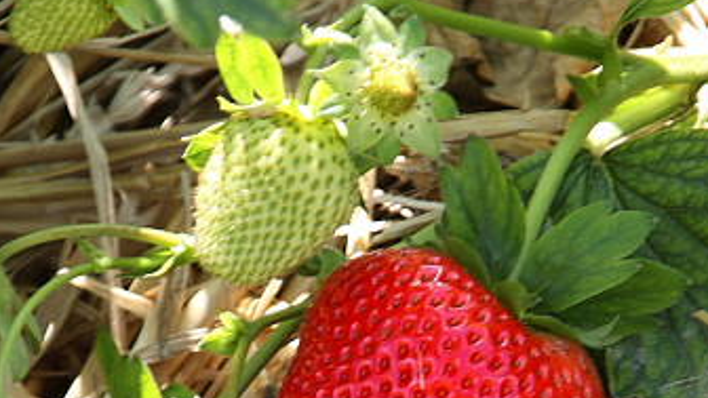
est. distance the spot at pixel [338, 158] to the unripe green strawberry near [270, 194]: 0.9 centimeters
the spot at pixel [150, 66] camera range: 35.3 centimeters
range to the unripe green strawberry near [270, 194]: 26.7 centimeters
